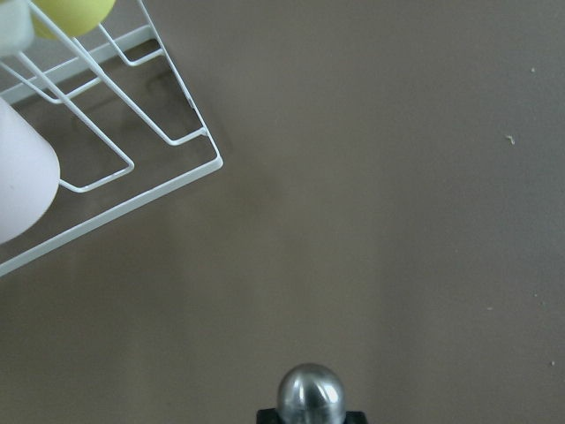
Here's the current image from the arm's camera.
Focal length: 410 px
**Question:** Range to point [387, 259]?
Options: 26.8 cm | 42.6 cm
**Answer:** 26.8 cm

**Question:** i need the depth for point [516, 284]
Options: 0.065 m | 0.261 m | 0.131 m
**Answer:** 0.261 m

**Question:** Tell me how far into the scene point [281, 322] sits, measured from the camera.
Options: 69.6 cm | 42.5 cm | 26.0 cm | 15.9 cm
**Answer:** 26.0 cm

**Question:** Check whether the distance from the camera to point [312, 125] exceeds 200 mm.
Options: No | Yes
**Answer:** Yes

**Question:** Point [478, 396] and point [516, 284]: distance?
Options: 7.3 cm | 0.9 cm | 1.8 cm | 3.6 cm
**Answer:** 7.3 cm

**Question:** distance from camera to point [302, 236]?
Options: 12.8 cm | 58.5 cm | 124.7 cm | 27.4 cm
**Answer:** 27.4 cm

